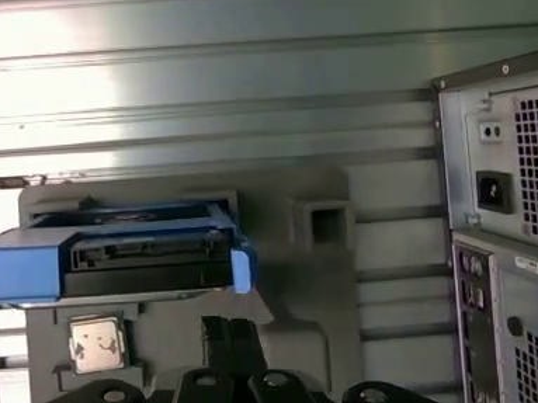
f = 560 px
Which one is more in the foreground, the small chip at pixel column 93, row 343 or the disk at pixel column 114, row 263?
The disk.
Checking: how far is the small chip at pixel column 93, row 343 from the disk at pixel column 114, row 263?
158 mm.
Before I do anything, I need to know how wide the small chip at pixel column 93, row 343 is.
34 mm.
